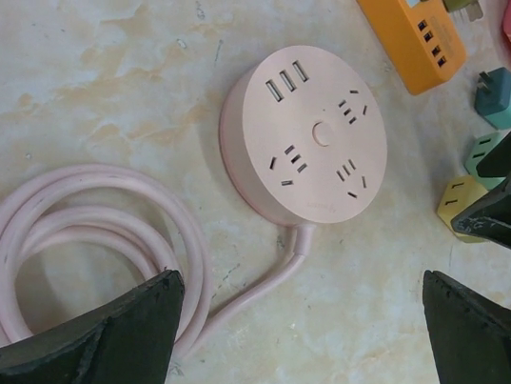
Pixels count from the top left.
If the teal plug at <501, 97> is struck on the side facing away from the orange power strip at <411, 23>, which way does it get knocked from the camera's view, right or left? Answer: left
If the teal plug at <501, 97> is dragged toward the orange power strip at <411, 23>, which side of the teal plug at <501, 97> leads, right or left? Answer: left
